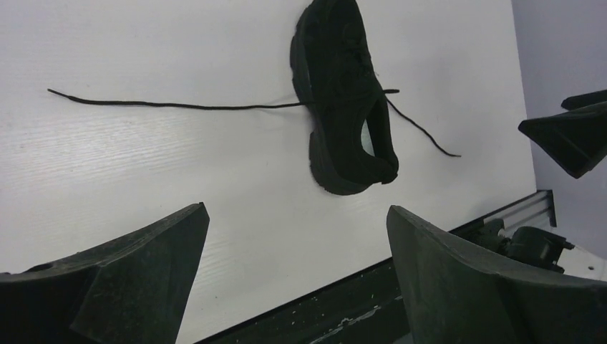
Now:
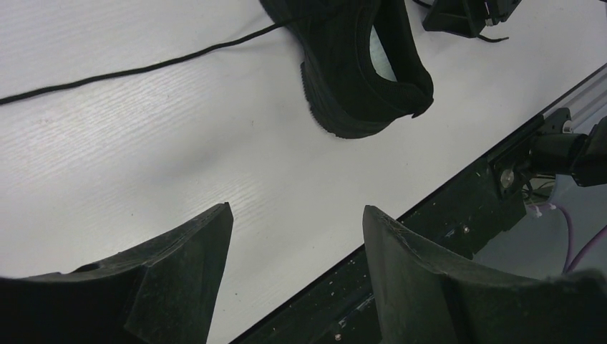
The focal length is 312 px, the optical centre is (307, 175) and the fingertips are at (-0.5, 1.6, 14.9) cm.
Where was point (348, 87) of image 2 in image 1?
[342, 154]
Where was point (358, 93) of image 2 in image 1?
[348, 159]
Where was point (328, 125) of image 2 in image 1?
[321, 180]
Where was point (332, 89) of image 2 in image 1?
[330, 153]
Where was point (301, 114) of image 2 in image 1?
[303, 168]
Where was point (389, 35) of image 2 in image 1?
[375, 128]
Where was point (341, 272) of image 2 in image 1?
[303, 305]
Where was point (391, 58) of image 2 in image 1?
[374, 143]
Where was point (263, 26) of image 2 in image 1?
[292, 101]
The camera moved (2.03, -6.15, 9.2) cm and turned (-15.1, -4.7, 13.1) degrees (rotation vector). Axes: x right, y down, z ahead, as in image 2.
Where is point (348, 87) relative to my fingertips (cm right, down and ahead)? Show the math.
In image 1: (342, 154)
Lens distortion: small
Without the rotation = (342, 154) rotated by (15.1, 4.7, -13.1) degrees = (355, 57)
Parallax in y = 57 - 87 = -30 px
Pixels from centre = 57 - 175 = -118 px
Depth = (focal length · move down - pixels from centre · move ahead) / parallax = (312 · (-6.15) - (-118) · 9.2) / (-30) = (-1918.8 - (-1085.6)) / (-30) = -833.2 / (-30) = 27.8 cm
Right of the camera = (x - centre x) · depth / focal length = (348 - 307) · 27.8 / 312 = 3.7 cm
Down from the camera = (y - centre y) · depth / focal length = (87 - 175) · 27.8 / 312 = -7.8 cm
From the fingertips = (right, down, depth) - fingertips = (3.7, -7.8, 27.8) - (-0.5, 1.6, 14.9) = (4.2, -9.4, 12.9) cm
Is that point where the fingertips would close? no
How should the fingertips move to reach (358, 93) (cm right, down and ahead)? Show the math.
In image 1: (348, 159)
Lens distortion: small
Without the rotation = (348, 159) rotated by (15.1, 4.7, -13.1) degrees = (362, 60)
Parallax in y = 60 - 93 = -33 px
Pixels from centre = 60 - 175 = -115 px
Depth = (focal length · move down - pixels from centre · move ahead) / parallax = (312 · (-6.15) - (-115) · 9.2) / (-33) = (-1918.8 - (-1058)) / (-33) = -860.8 / (-33) = 26.1 cm
Right of the camera = (x - centre x) · depth / focal length = (358 - 307) · 26.1 / 312 = 4.3 cm
Down from the camera = (y - centre y) · depth / focal length = (93 - 175) · 26.1 / 312 = -6.9 cm
From the fingertips = (right, down, depth) - fingertips = (4.3, -6.9, 26.1) - (-0.5, 1.6, 14.9) = (4.8, -8.5, 11.2) cm
Is that point where the fingertips would close? no
